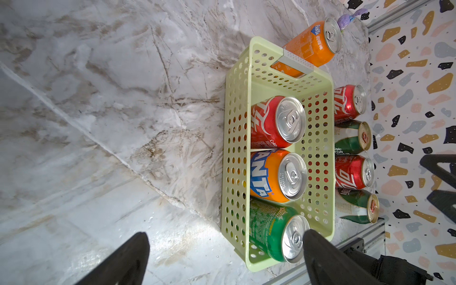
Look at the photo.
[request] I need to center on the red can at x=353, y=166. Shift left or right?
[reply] right
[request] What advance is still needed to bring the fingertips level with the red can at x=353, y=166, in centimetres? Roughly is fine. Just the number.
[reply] 20
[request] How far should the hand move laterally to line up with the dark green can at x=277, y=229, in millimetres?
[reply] 63 to the right
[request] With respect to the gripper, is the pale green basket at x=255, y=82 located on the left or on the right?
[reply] right
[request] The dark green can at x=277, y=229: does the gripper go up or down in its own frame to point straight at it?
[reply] down
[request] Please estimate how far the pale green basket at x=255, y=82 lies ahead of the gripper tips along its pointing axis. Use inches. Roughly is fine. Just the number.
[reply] 11
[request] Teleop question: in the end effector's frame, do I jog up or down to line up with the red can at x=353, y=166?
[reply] down
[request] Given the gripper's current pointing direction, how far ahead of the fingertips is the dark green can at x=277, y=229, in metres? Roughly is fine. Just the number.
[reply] 0.07
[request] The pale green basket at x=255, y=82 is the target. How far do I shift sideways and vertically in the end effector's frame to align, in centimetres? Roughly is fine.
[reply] 6 to the right / 5 up
